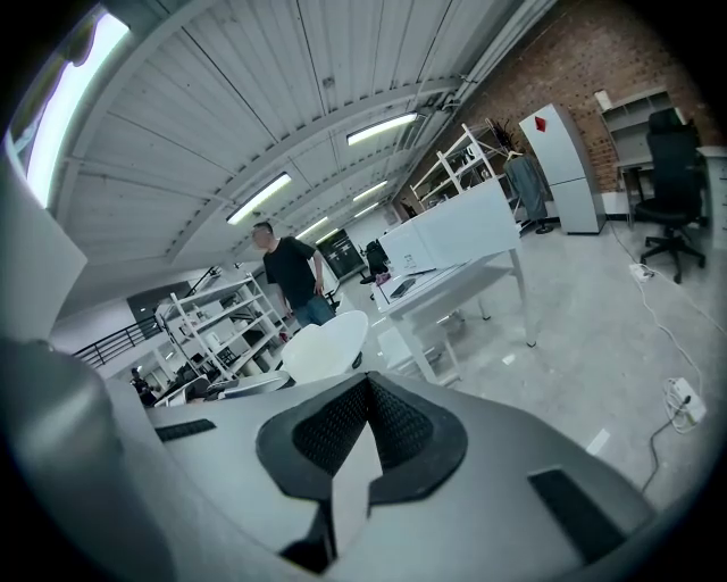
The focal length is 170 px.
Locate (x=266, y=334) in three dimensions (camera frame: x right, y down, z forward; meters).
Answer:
(-2.351, 1.091, 3.710)

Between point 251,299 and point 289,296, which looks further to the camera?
point 251,299

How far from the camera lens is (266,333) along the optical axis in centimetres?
380.5

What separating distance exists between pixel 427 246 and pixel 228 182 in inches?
110.38

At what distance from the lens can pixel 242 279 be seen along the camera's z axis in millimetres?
3542

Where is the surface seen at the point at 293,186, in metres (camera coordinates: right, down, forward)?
(-1.480, -2.131, 3.120)

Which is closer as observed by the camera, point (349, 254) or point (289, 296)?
point (289, 296)

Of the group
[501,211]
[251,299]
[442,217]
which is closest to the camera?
[501,211]

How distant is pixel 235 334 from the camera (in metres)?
2.721

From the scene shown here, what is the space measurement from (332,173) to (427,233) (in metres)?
3.870

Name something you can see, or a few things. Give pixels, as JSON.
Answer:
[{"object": "brick wall", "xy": [592, 69]}, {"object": "ribbed white ceiling", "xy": [283, 104]}]

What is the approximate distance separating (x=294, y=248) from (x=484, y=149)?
3239mm

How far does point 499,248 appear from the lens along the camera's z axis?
0.499 metres

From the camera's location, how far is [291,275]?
1.573 m

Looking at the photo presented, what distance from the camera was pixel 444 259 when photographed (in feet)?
2.236

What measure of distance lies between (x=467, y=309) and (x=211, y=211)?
3584mm

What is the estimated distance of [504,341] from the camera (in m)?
1.013

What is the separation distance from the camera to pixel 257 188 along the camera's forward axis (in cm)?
239.7
